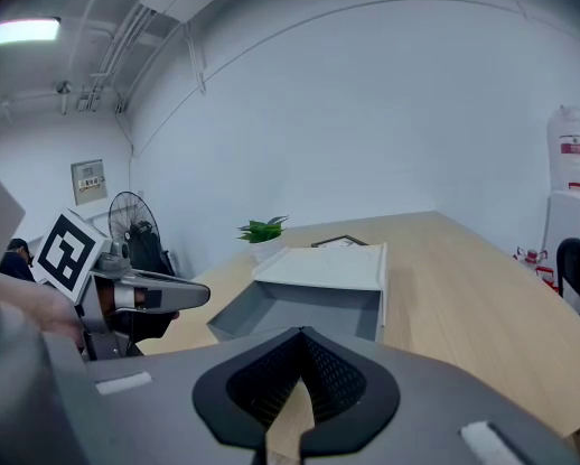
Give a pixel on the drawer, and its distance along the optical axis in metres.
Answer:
(287, 310), 0.298 metres

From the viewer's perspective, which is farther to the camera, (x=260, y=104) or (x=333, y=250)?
(x=260, y=104)

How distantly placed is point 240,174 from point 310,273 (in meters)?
1.138

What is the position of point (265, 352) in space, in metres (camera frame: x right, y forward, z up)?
(-0.012, 0.065, -0.054)

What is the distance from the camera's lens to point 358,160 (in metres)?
0.854

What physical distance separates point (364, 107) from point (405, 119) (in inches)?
8.99

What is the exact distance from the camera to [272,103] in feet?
3.165

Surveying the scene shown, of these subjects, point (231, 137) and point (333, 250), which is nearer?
point (333, 250)

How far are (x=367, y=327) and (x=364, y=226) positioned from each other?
0.610 metres

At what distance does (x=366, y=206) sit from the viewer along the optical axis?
0.900 metres

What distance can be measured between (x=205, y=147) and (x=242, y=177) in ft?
1.603

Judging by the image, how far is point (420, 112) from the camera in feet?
2.085

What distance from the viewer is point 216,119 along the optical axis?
1.177 metres

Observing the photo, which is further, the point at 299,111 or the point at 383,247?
the point at 299,111

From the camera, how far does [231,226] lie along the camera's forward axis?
1.404 meters

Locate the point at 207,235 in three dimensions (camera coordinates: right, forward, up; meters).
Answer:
(-0.807, 1.586, -0.024)

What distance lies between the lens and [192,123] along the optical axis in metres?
1.298

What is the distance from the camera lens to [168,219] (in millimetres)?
1853
